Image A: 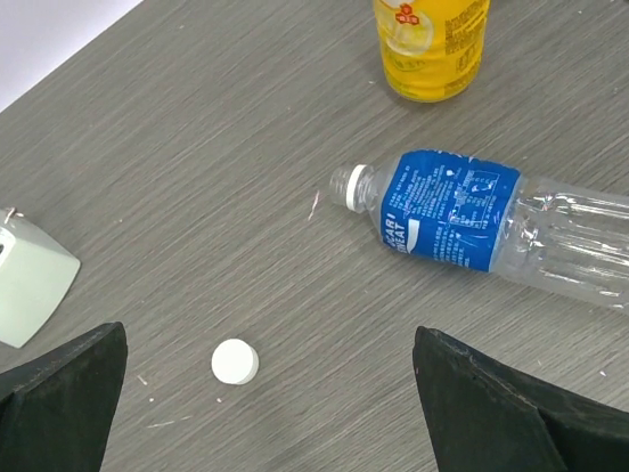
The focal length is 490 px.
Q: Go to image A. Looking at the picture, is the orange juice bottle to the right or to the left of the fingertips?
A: right
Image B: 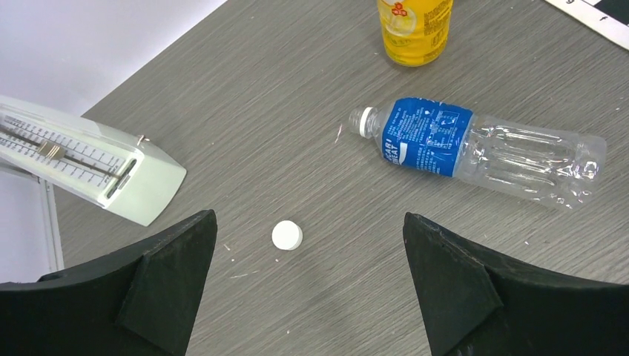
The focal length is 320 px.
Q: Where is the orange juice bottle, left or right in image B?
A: right
